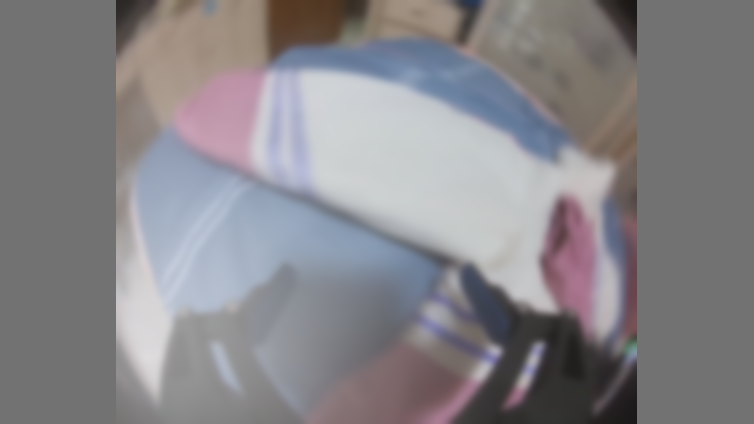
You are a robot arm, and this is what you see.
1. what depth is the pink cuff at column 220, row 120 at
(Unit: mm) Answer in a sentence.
The distance from the camera to the pink cuff at column 220, row 120 is 155mm.
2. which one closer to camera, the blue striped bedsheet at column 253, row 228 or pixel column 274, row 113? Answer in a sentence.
Comparing the blue striped bedsheet at column 253, row 228 and pixel column 274, row 113, the smaller distance from the camera belongs to the blue striped bedsheet at column 253, row 228.
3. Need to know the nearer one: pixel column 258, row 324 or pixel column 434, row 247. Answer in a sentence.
In the depth comparison of pixel column 258, row 324 and pixel column 434, row 247, the closer one is pixel column 258, row 324.
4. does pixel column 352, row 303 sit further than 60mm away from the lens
Yep.
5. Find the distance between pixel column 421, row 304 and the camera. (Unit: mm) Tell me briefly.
The camera depth at pixel column 421, row 304 is 125mm.
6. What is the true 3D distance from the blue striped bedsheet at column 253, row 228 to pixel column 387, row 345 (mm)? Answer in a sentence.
From the blue striped bedsheet at column 253, row 228 to pixel column 387, row 345 it is 130mm.
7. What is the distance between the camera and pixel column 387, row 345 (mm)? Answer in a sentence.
Along the camera's viewing axis, pixel column 387, row 345 is 112mm out.
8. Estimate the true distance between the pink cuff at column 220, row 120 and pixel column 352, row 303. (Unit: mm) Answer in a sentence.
The 3D distance between the pink cuff at column 220, row 120 and pixel column 352, row 303 comes to 225mm.
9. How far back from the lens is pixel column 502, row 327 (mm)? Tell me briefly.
Pixel column 502, row 327 sits 59mm from the camera.
